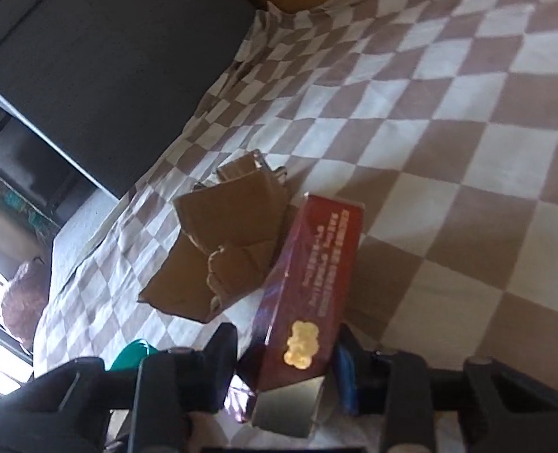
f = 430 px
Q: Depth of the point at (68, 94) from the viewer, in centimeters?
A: Roughly 49.6 centimeters.
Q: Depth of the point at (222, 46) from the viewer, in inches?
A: About 22.9 inches.
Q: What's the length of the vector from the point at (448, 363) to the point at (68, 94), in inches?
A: It comes to 21.3 inches.
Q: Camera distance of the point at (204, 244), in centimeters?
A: Roughly 23.6 centimeters from the viewpoint.
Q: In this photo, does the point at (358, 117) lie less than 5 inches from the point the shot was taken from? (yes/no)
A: No
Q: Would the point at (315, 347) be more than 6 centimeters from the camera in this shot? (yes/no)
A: Yes
